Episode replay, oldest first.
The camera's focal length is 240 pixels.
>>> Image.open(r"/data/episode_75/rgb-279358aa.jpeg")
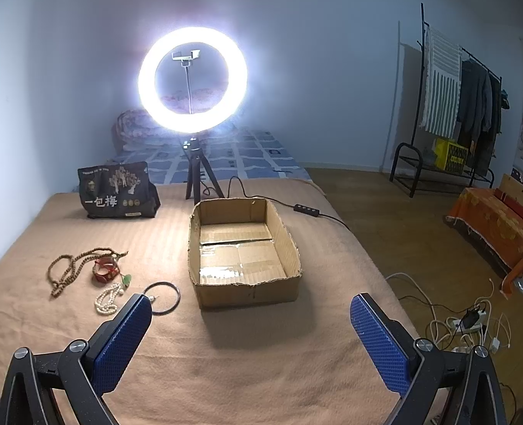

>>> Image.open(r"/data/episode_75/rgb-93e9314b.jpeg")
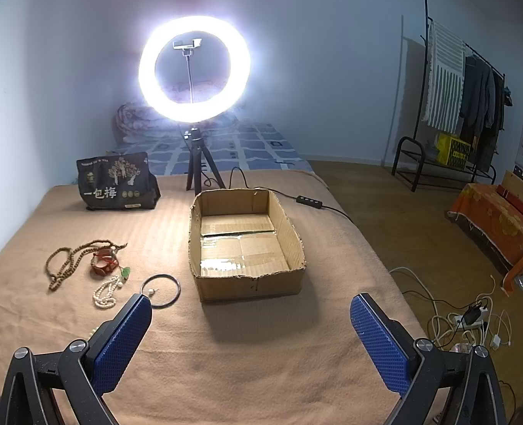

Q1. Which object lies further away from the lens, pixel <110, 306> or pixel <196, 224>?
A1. In terms of distance to the camera, between pixel <110, 306> and pixel <196, 224> the larger belongs to pixel <196, 224>.

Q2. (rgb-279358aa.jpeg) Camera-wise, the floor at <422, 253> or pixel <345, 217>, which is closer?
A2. Between the floor at <422, 253> and pixel <345, 217>, the one closer to the camera is the floor at <422, 253>.

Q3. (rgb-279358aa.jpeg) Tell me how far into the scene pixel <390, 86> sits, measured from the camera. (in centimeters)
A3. Pixel <390, 86> lies at roughly 167.2cm from the camera.

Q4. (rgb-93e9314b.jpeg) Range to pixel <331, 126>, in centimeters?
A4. Relative to the camera, pixel <331, 126> sits at a depth of 182.9cm.

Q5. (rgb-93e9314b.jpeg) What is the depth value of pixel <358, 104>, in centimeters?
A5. Pixel <358, 104> is at a depth of 174.1cm.

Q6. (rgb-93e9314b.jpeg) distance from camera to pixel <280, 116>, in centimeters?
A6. Looking through the camera, pixel <280, 116> is about 174.2cm away.

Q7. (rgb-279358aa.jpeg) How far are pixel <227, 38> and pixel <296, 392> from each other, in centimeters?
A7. The Euclidean distance from pixel <227, 38> to pixel <296, 392> measures 63.9cm.

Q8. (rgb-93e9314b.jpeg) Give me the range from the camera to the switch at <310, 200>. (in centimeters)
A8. The switch at <310, 200> is at a depth of 61.0cm.

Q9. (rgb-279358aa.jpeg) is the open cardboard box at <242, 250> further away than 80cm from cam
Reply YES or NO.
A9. NO.

